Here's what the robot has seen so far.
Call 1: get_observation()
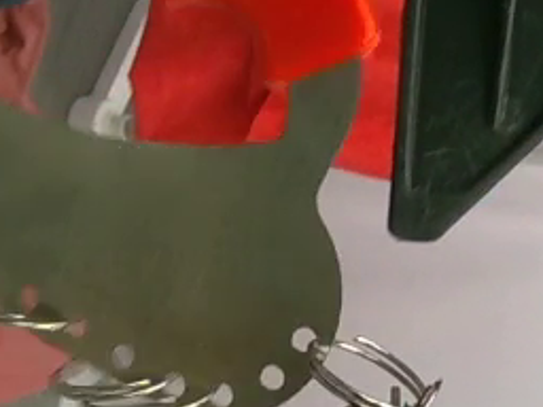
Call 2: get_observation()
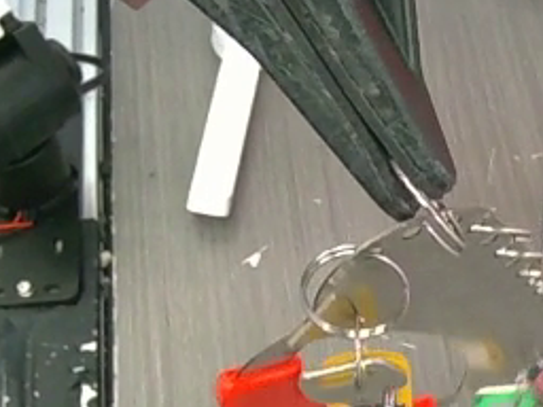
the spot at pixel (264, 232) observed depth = 62.6 cm
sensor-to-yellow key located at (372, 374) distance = 17.5 cm
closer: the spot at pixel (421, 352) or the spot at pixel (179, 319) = The spot at pixel (421, 352)
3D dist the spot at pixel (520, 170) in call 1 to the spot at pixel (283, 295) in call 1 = 73.6 cm
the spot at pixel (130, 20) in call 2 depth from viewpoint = 74.7 cm
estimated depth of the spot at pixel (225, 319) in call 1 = 13.7 cm
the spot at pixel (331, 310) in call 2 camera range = 17.1 cm
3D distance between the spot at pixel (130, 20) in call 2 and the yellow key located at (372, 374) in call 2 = 61.6 cm
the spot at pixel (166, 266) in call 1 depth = 14.0 cm
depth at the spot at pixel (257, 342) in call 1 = 13.6 cm
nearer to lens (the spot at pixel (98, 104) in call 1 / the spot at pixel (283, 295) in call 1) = The spot at pixel (283, 295) in call 1
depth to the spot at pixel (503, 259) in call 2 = 16.3 cm
